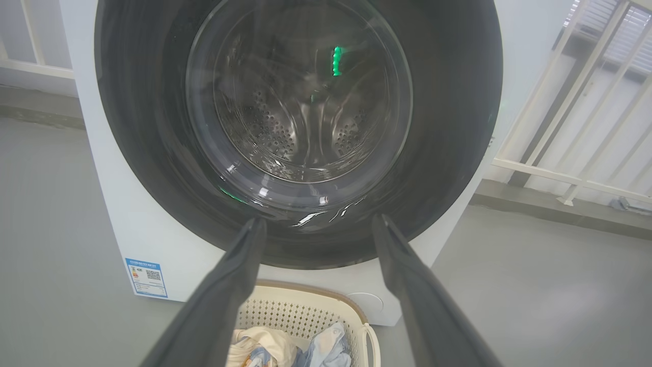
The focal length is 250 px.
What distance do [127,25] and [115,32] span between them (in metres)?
0.016

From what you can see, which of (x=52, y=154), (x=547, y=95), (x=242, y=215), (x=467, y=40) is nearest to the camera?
(x=467, y=40)

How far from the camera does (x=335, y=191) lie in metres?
0.414

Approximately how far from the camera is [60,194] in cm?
74.1

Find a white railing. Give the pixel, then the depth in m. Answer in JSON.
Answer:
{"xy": [579, 181], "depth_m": 1.331}

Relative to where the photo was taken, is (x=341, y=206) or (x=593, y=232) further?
(x=593, y=232)

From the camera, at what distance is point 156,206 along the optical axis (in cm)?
39.9

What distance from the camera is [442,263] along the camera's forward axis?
85.2 centimetres

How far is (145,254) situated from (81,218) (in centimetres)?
43.5

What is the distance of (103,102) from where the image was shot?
0.296m

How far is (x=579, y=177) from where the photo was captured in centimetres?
134.1

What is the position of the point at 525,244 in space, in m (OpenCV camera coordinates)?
(0.869, 0.209, 1.072)

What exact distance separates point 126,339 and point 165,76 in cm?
48.5

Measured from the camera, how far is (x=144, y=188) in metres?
0.352

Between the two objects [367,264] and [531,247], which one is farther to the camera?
[531,247]

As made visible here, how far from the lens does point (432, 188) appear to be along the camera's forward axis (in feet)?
1.129

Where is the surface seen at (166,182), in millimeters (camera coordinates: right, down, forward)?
(-228, -21, 348)

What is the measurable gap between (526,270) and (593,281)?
0.316 metres
